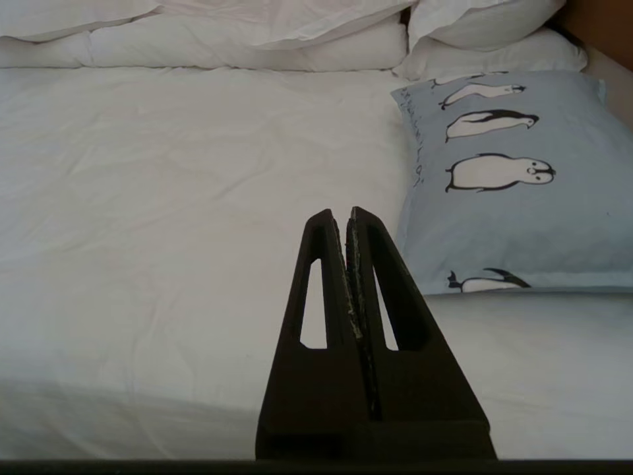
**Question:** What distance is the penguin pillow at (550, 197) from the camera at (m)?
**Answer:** 0.458 metres

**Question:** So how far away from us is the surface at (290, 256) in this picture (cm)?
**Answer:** 56.9 centimetres

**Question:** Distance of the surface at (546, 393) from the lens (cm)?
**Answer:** 42.5 centimetres

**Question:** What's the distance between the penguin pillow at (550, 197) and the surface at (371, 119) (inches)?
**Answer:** 21.1 inches

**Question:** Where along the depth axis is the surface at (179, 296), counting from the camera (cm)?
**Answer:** 51.5 centimetres

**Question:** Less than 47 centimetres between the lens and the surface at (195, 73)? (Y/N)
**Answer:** N

